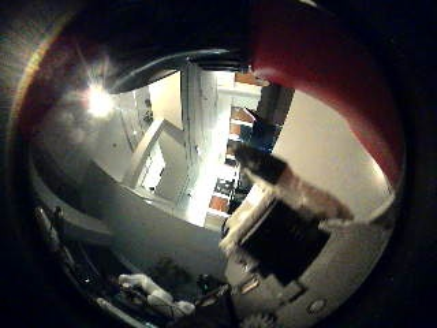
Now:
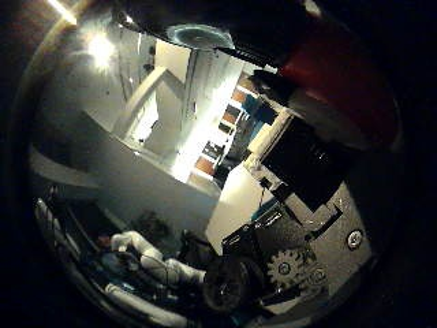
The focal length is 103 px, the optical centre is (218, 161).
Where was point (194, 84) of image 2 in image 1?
[192, 128]
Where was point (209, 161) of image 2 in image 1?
[222, 199]
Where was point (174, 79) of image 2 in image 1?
[173, 128]
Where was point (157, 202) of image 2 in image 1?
[173, 248]
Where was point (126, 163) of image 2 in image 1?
[138, 211]
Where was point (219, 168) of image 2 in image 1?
[233, 203]
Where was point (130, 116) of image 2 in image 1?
[138, 166]
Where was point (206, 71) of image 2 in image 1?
[200, 114]
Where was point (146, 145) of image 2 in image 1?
[157, 192]
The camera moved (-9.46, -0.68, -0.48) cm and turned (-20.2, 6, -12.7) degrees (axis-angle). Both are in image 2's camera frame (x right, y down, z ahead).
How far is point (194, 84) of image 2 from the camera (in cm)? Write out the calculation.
In image 1: (192, 128)
Lens distortion: too large to triangulate
Depth ≈ 305.2 cm
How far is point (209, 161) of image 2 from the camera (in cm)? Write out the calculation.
In image 1: (222, 199)
Lens distortion: small
With the camera's turn undone = (222, 199) rotated by (20.2, -6, 12.7) degrees = (207, 160)
Shift in x = 207 - 209 = -2 px, too small to triangulate
Depth ≈ 596.5 cm
